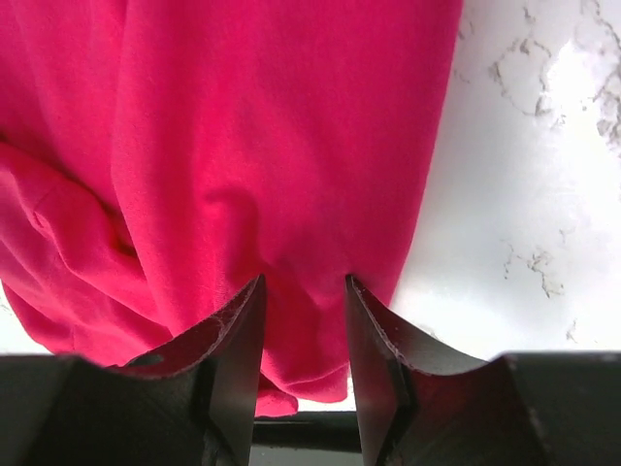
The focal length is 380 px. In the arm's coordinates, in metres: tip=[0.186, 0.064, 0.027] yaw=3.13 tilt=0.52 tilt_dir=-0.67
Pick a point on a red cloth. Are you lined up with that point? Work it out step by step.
Red cloth: pixel (197, 146)
Where the gripper would land: (311, 275)
Offset right in the picture ≈ -0.048 m
Offset up in the picture ≈ 0.048 m
Picture right, in the arm's axes = (cos(yaw), sin(yaw)) = (cos(3.13), sin(3.13)) = (-1.000, 0.012)
Picture up, in the arm's axes = (-sin(yaw), cos(yaw)) = (-0.012, -1.000)
Move = offset right × picture right + offset up × picture up = -0.048 × (-1.000, 0.012) + 0.048 × (-0.012, -1.000) = (0.047, -0.049) m
Target = tip + move = (0.186, 0.064) + (0.047, -0.049) = (0.233, 0.015) m
Length of the move = √(0.047² + (-0.049)²) = 0.068 m
Lined up (within 0.02 m)? 0.068 ≥ 0.02, so no
